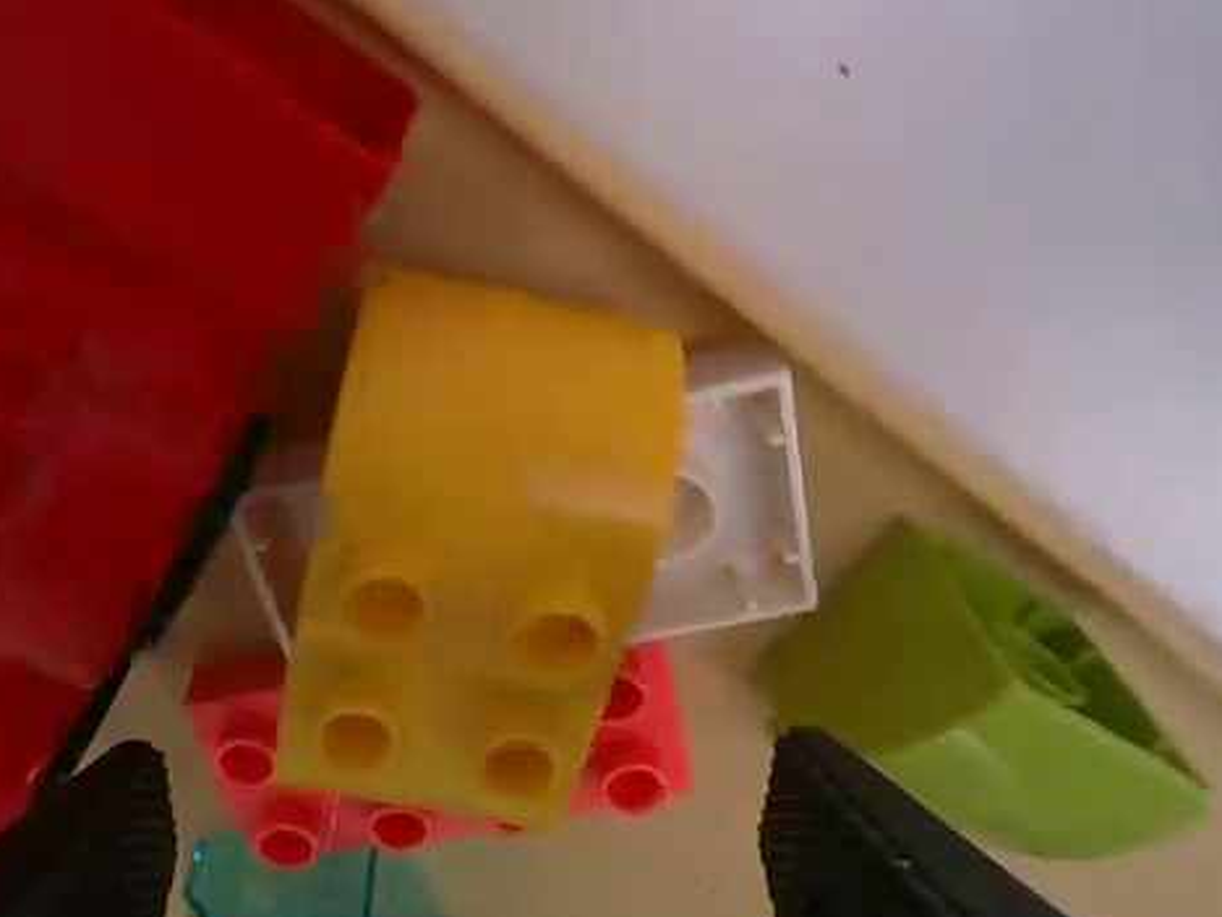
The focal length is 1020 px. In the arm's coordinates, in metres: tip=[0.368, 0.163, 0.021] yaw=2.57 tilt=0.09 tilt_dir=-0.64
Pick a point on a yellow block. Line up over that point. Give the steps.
Yellow block: at (500, 479)
Spot straight below the gripper: (478, 734)
Gap right in the image ≈ 0.001 m
Gap up in the image ≈ 0.028 m
Image right, in the arm's axes = (cos(yaw), sin(yaw)) = (cos(2.57), sin(2.57)) = (-0.841, 0.541)
Image up, in the arm's axes = (-sin(yaw), cos(yaw)) = (-0.541, -0.841)
Move = gap right × image right + gap up × image up = 0.001 × (-0.841, 0.541) + 0.028 × (-0.541, -0.841) = (-0.016, -0.023) m
New position = tip + move = (0.368, 0.163) + (-0.016, -0.023) = (0.352, 0.140) m
Distance to move = √((-0.016)² + (-0.023)²) = 0.028 m
Lined up before moving (within 0.02 m)? 0.028 ≥ 0.02, so no
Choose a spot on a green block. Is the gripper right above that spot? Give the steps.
Green block: at (946, 672)
Spot straight below the gripper: (478, 734)
Gap right in the image ≈ 0.049 m
Gap up in the image ≈ -0.001 m
Image right, in the arm's axes = (cos(yaw), sin(yaw)) = (cos(2.57), sin(2.57)) = (-0.841, 0.541)
Image up, in the arm's axes = (-sin(yaw), cos(yaw)) = (-0.541, -0.841)
Move = gap right × image right + gap up × image up = 0.049 × (-0.841, 0.541) + (-0.001) × (-0.541, -0.841) = (-0.041, 0.027) m
New position = tip + move = (0.368, 0.163) + (-0.041, 0.027) = (0.327, 0.190) m
Distance to move = √((-0.041)² + 0.027²) = 0.049 m
Lined up (within 0.02 m)? 0.049 ≥ 0.02, so no
